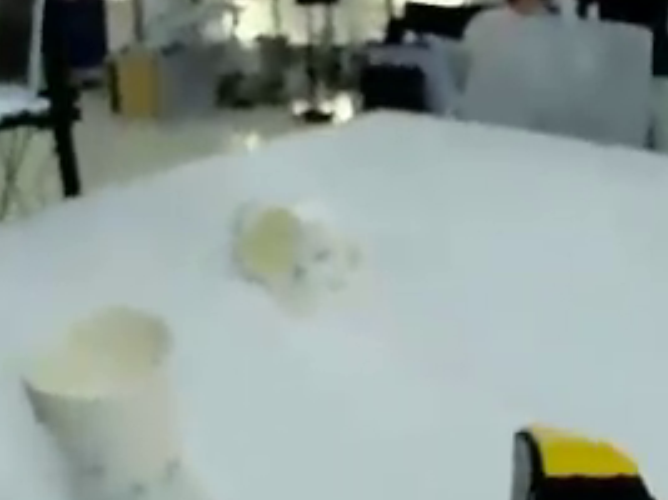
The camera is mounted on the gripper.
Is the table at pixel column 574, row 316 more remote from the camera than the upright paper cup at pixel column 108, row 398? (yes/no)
yes
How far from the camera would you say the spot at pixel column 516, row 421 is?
32.1 centimeters
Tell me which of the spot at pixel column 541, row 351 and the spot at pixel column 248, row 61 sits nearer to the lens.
the spot at pixel column 541, row 351
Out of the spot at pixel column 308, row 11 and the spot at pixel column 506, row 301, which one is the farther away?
the spot at pixel column 308, row 11
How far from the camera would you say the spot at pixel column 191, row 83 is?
518.2 centimeters
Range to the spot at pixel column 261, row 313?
44.4 centimeters
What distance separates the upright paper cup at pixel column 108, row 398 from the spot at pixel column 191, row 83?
547.6 centimeters
